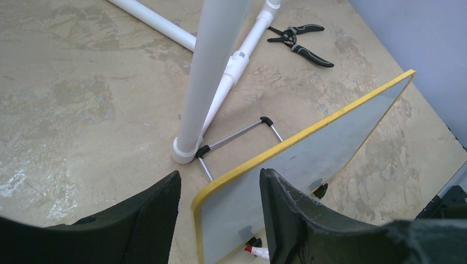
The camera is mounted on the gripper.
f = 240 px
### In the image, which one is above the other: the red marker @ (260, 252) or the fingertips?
the fingertips

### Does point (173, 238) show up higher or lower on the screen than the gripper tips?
lower

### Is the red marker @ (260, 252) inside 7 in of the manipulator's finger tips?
no

